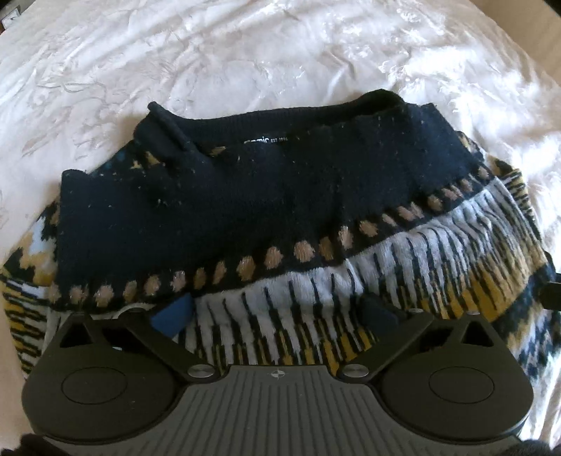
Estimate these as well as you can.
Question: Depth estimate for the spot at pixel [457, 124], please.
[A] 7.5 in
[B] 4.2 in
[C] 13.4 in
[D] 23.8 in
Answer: A

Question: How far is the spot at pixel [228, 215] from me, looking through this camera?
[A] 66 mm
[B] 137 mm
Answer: B

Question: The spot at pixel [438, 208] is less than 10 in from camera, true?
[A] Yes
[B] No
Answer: A

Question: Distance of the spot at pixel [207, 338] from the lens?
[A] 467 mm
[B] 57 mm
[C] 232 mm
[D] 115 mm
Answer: D

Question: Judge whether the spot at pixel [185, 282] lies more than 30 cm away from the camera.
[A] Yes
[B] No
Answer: B

